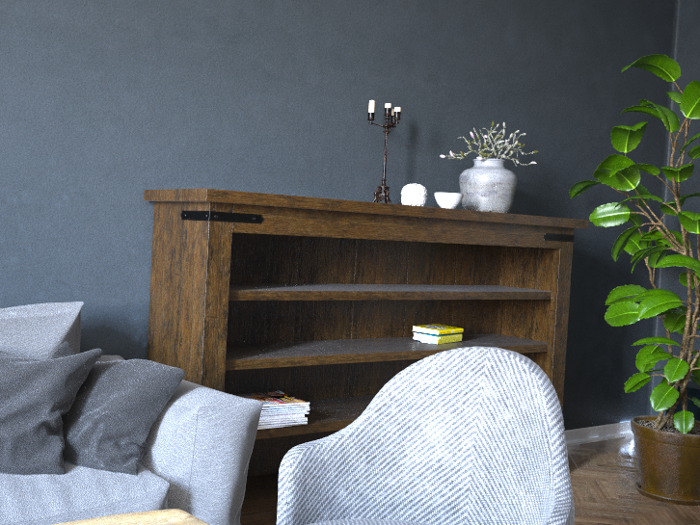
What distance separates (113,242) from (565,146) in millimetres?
2502

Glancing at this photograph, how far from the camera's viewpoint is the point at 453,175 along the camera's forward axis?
396cm

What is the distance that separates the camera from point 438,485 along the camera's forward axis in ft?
6.43

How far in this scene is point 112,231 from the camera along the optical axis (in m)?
2.93

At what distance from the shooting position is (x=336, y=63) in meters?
3.50

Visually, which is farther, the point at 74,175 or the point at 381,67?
the point at 381,67

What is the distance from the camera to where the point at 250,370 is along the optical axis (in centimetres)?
327

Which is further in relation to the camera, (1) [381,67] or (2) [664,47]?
(2) [664,47]

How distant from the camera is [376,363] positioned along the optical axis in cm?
367

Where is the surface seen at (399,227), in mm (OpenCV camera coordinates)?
(183, -129, 3199)

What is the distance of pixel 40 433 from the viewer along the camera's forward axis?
81.9 inches

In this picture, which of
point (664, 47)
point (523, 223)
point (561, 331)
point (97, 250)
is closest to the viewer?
point (97, 250)

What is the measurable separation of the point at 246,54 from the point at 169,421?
1.57m

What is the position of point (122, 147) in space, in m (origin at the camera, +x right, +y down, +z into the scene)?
(-0.79, -0.40, 2.94)

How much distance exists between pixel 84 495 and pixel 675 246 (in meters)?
2.78

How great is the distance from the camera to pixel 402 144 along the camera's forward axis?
12.3 ft

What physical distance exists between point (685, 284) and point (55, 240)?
9.09ft

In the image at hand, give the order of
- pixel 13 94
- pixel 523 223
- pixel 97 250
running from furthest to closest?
pixel 523 223 → pixel 97 250 → pixel 13 94

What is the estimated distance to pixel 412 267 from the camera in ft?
12.4

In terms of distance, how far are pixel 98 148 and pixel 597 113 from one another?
278 cm

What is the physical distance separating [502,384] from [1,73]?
1851 mm

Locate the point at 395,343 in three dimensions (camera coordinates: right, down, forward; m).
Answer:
(0.19, 0.33, 3.53)

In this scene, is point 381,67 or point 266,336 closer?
point 266,336
